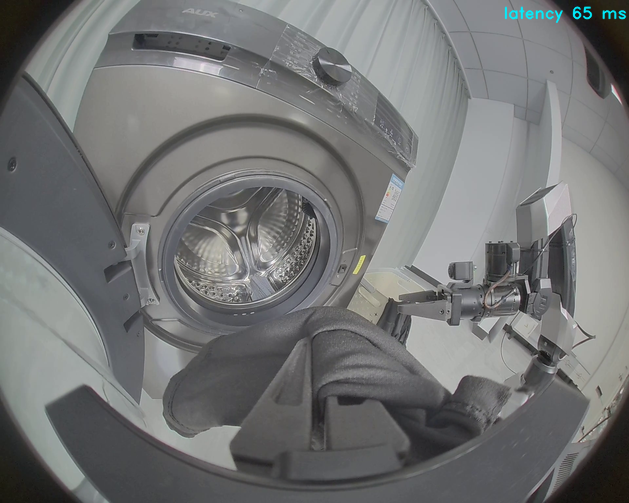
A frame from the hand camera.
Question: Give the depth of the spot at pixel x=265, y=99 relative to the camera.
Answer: 157 millimeters.

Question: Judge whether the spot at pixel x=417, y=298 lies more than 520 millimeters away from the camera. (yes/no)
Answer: No.

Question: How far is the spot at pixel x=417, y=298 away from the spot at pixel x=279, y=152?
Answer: 346 millimeters.

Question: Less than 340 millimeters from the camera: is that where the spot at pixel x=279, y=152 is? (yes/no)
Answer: Yes.

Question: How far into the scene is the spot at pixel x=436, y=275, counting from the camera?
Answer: 2018 millimeters.

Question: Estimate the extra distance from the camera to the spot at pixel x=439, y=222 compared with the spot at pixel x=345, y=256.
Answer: 1592 millimeters.

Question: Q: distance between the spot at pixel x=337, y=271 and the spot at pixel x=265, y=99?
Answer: 359 millimeters.

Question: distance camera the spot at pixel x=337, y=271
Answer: 406 millimeters.

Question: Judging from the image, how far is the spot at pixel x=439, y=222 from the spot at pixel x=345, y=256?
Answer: 2330 millimeters.

